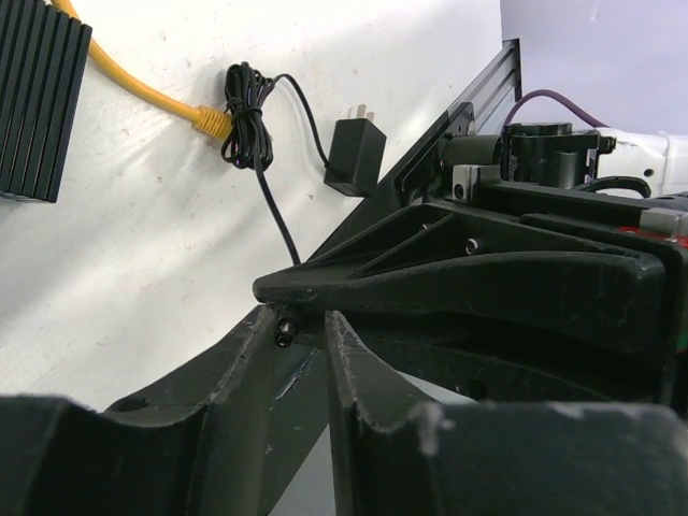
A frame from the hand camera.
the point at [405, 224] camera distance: 18.7 cm
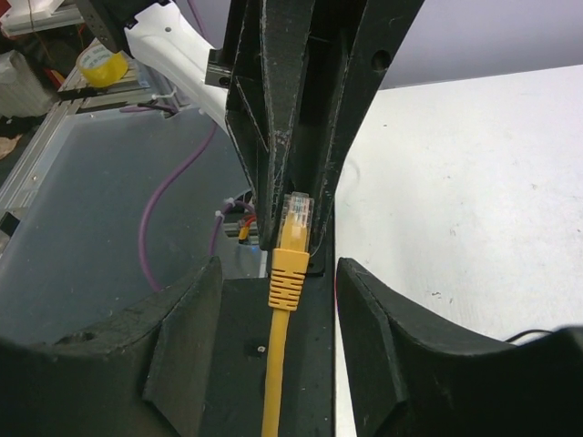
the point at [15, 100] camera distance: 225.2 cm
